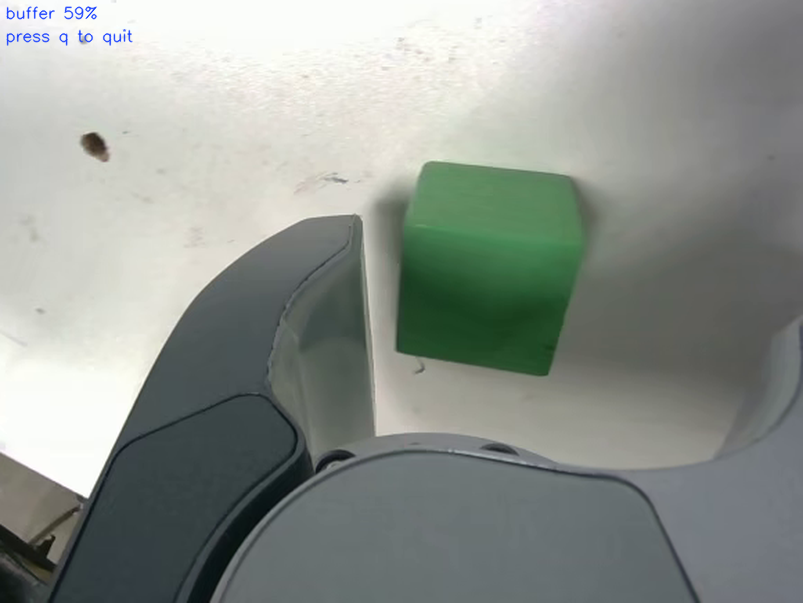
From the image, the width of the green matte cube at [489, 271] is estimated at 1.5 inches.
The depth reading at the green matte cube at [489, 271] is 4.8 inches.
